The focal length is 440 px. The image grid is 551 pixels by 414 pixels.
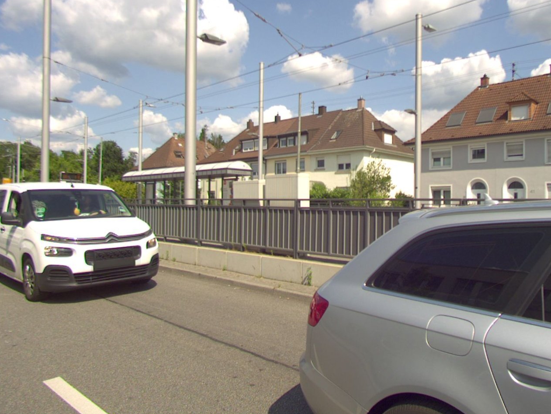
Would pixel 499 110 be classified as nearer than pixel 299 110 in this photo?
Yes

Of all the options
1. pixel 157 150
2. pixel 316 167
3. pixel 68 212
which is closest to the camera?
pixel 68 212

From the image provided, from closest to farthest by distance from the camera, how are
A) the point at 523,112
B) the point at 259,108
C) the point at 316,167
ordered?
1. the point at 259,108
2. the point at 523,112
3. the point at 316,167

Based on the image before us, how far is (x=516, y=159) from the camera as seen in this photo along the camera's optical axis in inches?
1104

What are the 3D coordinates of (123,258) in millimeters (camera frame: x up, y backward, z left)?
(-754, -6877, 2273)

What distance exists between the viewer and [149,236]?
292 inches

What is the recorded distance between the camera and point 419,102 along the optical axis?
17086mm

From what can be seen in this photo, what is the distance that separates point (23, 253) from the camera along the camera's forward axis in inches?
278

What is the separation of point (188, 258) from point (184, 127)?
2808 millimetres

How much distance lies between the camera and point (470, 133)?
30346mm

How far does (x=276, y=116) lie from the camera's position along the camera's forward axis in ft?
172

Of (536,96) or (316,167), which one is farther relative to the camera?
(316,167)

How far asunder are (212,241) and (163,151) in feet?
198

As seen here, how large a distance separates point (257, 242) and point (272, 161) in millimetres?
38655

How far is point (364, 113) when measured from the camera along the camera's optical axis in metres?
42.6

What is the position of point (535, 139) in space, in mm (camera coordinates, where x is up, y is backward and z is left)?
(4305, -27122, -17208)

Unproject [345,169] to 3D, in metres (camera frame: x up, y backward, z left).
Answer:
(3.38, -39.35, -6.44)

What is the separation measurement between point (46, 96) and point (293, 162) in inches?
1133

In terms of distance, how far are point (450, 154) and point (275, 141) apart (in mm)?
21586

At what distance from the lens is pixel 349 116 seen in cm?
4350

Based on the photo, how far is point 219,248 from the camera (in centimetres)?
869

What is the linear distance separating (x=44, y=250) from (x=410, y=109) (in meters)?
13.7

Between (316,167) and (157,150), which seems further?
(157,150)
